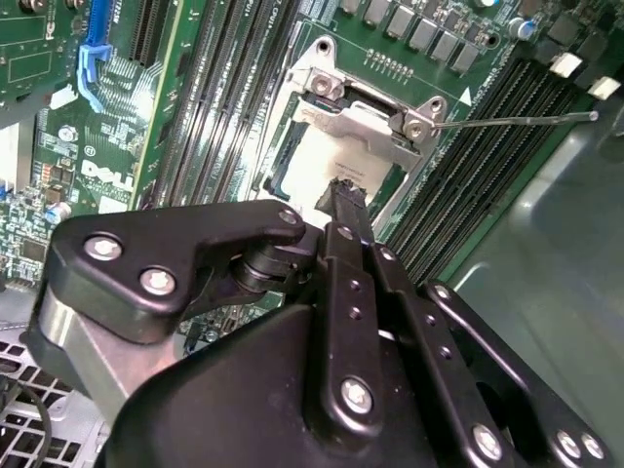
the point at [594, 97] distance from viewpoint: 16.9 cm
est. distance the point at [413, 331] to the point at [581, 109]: 15.0 cm
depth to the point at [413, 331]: 8.9 cm
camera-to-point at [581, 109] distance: 17.2 cm
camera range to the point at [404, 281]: 11.3 cm
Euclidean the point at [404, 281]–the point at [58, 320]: 8.6 cm
